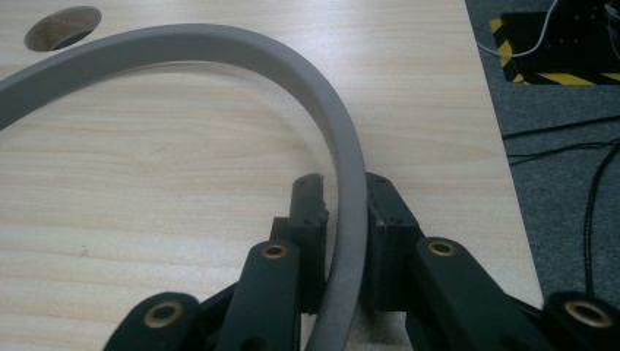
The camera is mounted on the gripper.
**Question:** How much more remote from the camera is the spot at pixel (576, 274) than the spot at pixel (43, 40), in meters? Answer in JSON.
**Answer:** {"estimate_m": 0.490}

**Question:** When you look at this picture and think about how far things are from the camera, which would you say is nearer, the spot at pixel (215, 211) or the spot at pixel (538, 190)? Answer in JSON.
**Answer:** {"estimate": "spot at pixel (215, 211)"}

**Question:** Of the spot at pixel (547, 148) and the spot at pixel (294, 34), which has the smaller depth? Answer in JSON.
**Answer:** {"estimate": "spot at pixel (294, 34)"}

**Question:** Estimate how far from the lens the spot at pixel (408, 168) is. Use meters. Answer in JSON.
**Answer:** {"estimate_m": 0.125}

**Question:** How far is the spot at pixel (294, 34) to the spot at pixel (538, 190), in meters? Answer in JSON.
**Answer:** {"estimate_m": 0.873}

